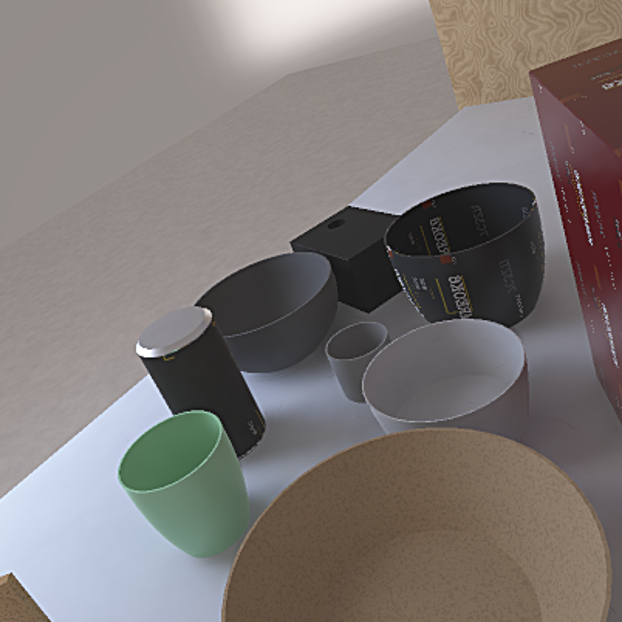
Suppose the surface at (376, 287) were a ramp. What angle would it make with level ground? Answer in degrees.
90
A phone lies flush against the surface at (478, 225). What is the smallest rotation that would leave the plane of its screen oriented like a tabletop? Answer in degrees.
84
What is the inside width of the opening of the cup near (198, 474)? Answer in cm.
7.7
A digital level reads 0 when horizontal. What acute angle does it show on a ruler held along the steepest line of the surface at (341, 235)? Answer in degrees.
3
